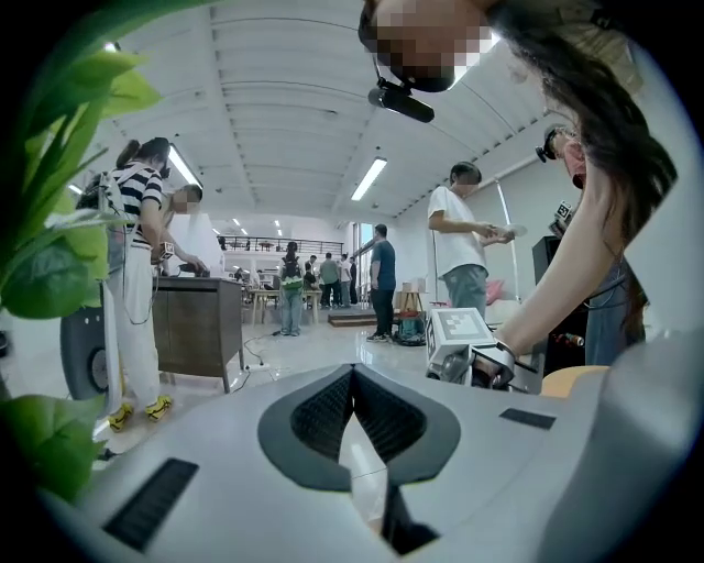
Prompt: Is the surface at [356, 217] in excess of 6 feet from the lens?
Response: Yes

Prompt: The surface at [402, 332] vs the surface at [339, 252], which is nearer the lens?
Response: surface at [402, 332]

Prompt: What distance separates the surface at [402, 332] from the surface at [356, 217]? Measure in feet. No need to be exact.
Response: 10

Prompt: How far is the surface at [284, 326] from where the picture was taken? Measure in feet. No need to be exact.
Response: 8

Prompt: The surface at [304, 333] — depth? Measure in feet. No need to be exact.
Response: 9

Prompt: Which is further into the scene, the surface at [425, 205] or the surface at [360, 208]?
Response: surface at [360, 208]

Prompt: Please determine how far apart the surface at [425, 205] and the surface at [339, 252] are. Measure in feet. No need to be exact.
Response: 9

